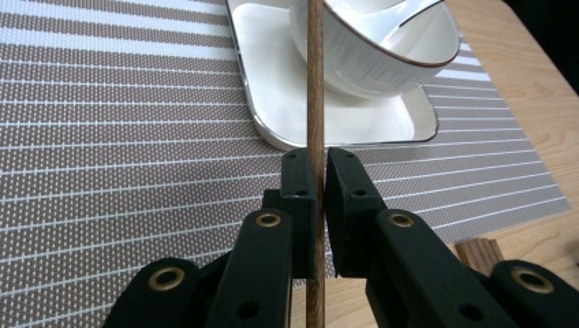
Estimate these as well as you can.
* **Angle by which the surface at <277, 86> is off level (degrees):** 1
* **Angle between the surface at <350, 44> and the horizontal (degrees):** 89
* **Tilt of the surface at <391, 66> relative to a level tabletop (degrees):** 90
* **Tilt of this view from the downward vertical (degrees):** 34
